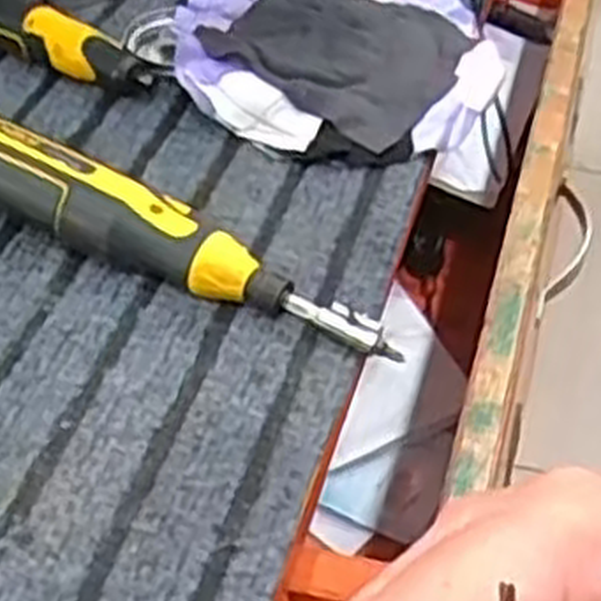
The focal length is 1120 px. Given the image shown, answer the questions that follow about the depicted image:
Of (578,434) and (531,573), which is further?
(578,434)

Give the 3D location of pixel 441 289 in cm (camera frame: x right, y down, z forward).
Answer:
(9.1, -0.7, 72.0)

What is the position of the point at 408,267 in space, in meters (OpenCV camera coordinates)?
(0.070, -0.022, 0.728)

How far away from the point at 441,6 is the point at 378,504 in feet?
0.906

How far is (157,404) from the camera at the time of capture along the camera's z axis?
1.378 feet

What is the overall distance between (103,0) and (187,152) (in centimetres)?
16.8

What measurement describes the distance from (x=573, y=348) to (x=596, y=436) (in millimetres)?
116

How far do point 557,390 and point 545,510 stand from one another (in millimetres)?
1210

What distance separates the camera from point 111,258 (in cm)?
46.6

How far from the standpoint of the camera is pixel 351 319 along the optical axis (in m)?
0.432

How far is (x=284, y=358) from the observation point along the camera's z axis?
1.424ft

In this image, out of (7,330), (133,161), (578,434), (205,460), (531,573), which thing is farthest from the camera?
(578,434)

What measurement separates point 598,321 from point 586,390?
0.108 m

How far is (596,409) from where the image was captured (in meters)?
1.361

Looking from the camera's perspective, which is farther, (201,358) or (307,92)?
(307,92)

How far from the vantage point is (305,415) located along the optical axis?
1.355ft

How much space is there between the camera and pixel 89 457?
15.91 inches

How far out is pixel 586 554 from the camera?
179 mm

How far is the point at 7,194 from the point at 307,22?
0.643 feet

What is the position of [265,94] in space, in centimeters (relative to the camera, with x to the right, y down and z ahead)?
(-1.7, -9.9, 53.4)

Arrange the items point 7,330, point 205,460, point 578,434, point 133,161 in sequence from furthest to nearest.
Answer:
point 578,434, point 133,161, point 7,330, point 205,460

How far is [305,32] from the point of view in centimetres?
57.9

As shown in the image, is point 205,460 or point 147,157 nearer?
point 205,460
